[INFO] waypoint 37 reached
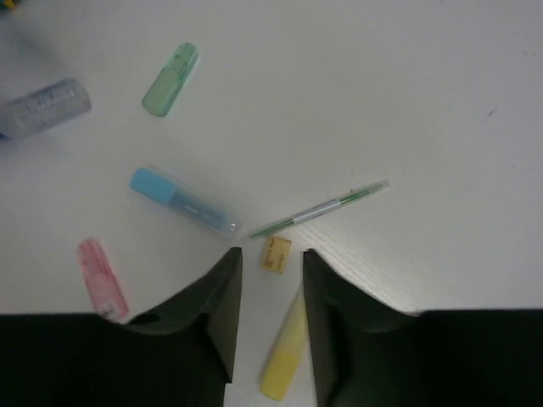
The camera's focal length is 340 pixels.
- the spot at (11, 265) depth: 33.6 centimeters
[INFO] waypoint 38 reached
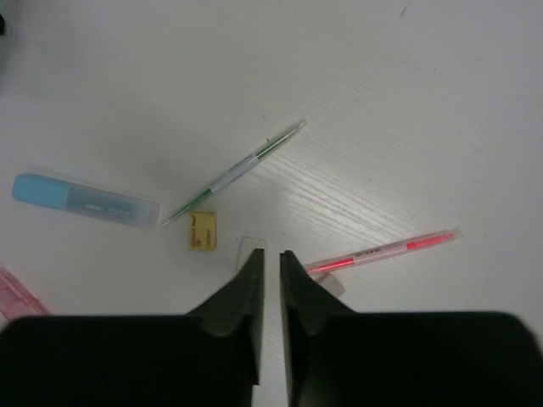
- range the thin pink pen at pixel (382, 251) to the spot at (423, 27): 20.0 centimeters
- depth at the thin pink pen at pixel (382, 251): 29.4 centimeters
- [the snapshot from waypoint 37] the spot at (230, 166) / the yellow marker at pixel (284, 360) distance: 19.1 centimeters
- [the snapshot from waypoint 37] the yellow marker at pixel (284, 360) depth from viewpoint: 29.8 centimeters
